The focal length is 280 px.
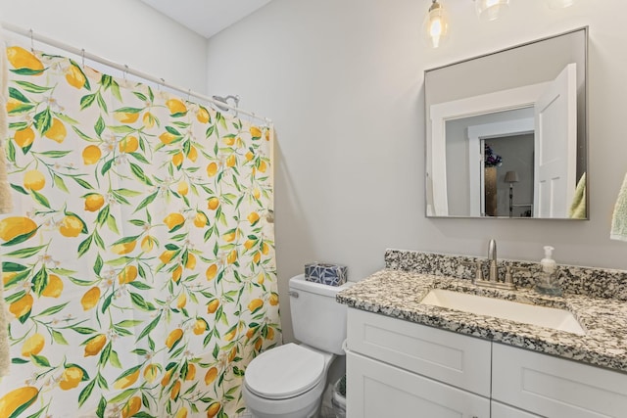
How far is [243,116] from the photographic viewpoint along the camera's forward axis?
2223mm

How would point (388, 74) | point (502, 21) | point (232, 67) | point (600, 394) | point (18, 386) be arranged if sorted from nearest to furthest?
1. point (600, 394)
2. point (18, 386)
3. point (502, 21)
4. point (388, 74)
5. point (232, 67)

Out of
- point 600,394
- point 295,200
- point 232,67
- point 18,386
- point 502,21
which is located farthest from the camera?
point 232,67

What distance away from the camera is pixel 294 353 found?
5.00ft

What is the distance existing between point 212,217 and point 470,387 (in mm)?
1341

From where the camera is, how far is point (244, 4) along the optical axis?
1998 mm

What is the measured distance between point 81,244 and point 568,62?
197 cm

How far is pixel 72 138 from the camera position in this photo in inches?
41.6

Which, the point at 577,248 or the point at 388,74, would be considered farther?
the point at 388,74

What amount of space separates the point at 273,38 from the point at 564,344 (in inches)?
85.2

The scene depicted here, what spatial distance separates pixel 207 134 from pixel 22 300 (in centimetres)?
100

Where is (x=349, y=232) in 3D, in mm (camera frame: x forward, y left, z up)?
(1650, -208, -137)

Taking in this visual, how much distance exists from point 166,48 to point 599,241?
9.02ft

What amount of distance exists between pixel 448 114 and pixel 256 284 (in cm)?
145

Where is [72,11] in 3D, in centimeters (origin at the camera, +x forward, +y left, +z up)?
(164, 140, 115)

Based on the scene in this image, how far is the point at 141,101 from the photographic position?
4.12 feet

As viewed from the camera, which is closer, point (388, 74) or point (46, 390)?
point (46, 390)

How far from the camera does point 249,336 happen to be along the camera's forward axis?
1.78 m

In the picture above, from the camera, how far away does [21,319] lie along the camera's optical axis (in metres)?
0.95

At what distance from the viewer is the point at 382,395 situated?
1010mm

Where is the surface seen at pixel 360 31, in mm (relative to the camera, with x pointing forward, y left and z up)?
(1580, -259, 988)

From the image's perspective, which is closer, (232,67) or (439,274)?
(439,274)

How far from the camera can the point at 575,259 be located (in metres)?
1.09
